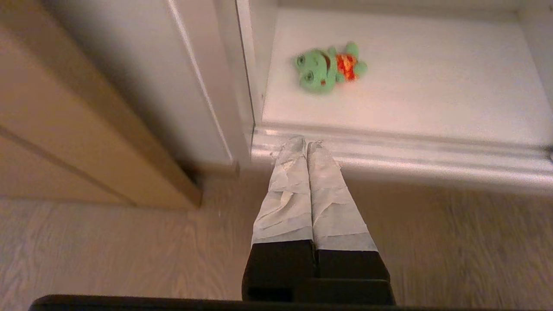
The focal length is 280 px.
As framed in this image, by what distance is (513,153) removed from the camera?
26.92 inches

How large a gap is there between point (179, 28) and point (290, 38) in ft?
1.809

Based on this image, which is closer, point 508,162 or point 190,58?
point 190,58

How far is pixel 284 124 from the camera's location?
71.1 cm

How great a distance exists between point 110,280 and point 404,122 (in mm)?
795

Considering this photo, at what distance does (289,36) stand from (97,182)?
62.6 centimetres

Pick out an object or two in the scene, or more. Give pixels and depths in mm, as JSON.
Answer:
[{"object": "wooden floor", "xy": [108, 245], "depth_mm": 662}]

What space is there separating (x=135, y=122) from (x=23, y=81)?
133 mm

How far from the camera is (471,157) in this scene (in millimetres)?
680

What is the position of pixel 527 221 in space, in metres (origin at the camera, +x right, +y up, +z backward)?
(0.619, -0.153, -0.686)

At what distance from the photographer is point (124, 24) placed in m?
0.323

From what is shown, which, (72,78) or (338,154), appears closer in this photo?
(72,78)

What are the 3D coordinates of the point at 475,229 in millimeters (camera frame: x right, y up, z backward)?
(485, -171, -678)

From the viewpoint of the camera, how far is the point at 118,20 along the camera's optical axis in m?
0.318

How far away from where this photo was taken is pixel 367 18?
846 millimetres

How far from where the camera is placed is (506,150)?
2.249ft

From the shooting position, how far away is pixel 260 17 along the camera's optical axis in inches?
21.40

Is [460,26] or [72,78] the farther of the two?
[460,26]
